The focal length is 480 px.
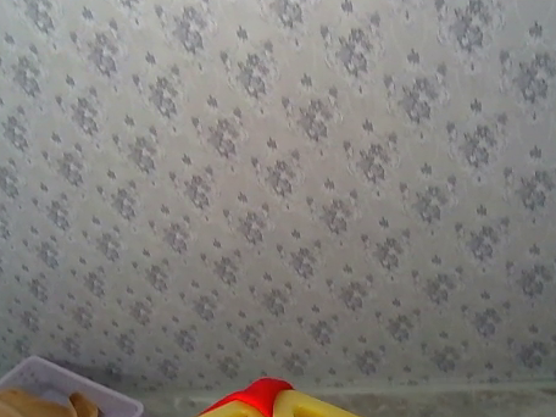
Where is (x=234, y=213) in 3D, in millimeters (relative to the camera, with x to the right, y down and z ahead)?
(-59, 8, 643)

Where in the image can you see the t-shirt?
(265, 394)

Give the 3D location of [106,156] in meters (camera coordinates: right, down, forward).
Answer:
(-0.230, -0.069, 0.636)

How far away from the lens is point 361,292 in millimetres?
666

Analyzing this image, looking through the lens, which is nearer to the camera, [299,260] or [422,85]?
[422,85]

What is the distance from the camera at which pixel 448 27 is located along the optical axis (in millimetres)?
493

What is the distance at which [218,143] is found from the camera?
0.598 meters

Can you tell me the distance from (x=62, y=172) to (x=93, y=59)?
0.174 meters

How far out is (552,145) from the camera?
0.528 meters

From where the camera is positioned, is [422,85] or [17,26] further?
[17,26]

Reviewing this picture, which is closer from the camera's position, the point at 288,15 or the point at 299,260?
the point at 288,15

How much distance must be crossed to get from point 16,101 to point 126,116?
155 millimetres

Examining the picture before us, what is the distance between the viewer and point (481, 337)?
0.666m

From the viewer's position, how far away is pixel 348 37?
514 millimetres

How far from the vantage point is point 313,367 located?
2.468 ft

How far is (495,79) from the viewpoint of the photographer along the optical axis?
19.99 inches

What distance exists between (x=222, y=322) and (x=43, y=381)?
0.403 metres

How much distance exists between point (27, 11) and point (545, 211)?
2.144ft
